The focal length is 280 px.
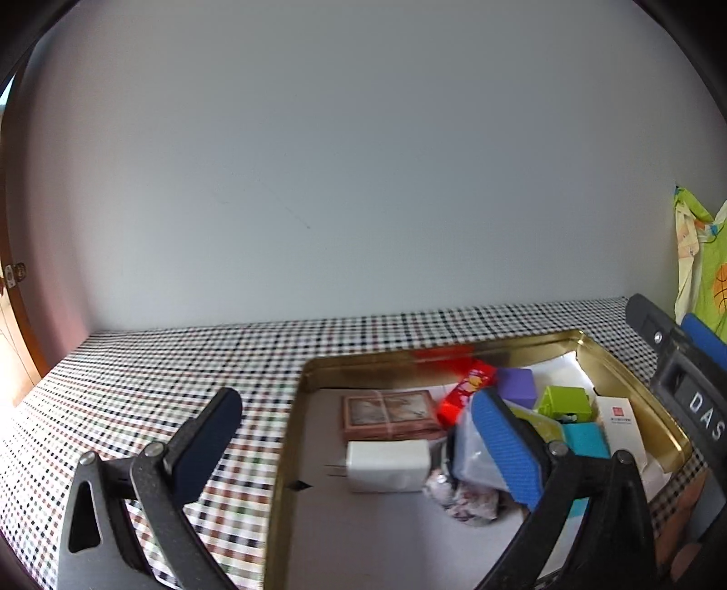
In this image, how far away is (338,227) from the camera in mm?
479

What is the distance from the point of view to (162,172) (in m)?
0.423

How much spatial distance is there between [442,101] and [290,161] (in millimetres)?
293

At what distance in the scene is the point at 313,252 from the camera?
1.629ft

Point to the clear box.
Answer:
(477, 459)

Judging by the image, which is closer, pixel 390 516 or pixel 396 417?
pixel 390 516

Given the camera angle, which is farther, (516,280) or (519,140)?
(516,280)

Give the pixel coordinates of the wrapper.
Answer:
[459, 499]

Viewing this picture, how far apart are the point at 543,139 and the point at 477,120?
0.503ft

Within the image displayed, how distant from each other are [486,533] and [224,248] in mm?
580

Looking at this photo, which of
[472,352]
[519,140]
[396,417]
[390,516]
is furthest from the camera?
[519,140]

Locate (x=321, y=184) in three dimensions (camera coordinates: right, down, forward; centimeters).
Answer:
(-6.0, -21.8, 44.8)

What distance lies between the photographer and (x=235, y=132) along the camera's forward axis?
401mm

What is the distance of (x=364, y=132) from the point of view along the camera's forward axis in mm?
407

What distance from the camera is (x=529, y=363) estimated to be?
1.124 ft

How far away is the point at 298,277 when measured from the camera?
20.22 inches

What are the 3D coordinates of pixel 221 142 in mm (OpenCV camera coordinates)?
(-250, -312, 408)

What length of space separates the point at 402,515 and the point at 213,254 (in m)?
0.525

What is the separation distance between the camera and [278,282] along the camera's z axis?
51.7 cm
